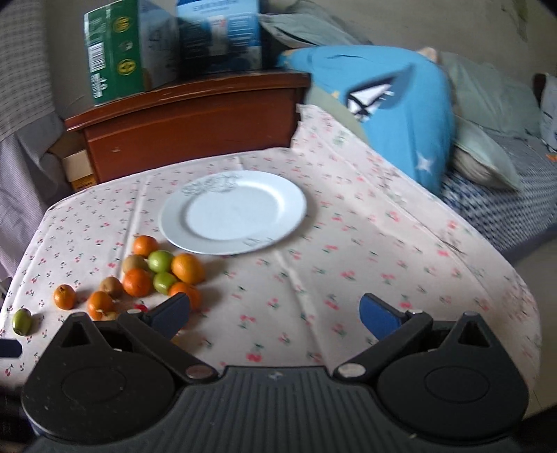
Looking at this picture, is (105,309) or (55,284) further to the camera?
(55,284)

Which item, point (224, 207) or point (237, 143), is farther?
point (237, 143)

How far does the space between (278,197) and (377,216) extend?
14.3cm

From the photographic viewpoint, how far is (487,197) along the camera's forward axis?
13.32 inches

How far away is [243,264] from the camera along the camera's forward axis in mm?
283

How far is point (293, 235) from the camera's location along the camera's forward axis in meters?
0.32

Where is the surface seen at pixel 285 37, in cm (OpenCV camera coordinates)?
(2.2, -44.1, 45.8)

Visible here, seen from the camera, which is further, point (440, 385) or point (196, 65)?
point (196, 65)

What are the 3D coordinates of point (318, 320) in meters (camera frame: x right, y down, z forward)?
(0.039, 0.078, 0.223)

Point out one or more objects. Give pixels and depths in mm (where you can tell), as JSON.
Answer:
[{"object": "wooden cabinet", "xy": [188, 122], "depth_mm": 440}, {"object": "blue pillow", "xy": [393, 112], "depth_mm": 251}, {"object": "green fruit", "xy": [22, 321]}, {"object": "plate", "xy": [233, 211], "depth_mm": 360}]

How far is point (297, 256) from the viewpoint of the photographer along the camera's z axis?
0.957 ft

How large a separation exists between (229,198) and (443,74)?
0.34 m

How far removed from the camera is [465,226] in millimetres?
221

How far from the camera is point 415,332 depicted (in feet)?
0.23

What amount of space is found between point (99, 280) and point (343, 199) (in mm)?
360

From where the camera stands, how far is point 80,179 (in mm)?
540

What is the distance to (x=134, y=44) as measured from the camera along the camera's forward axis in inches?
11.97

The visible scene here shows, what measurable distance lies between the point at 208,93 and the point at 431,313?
46.8cm
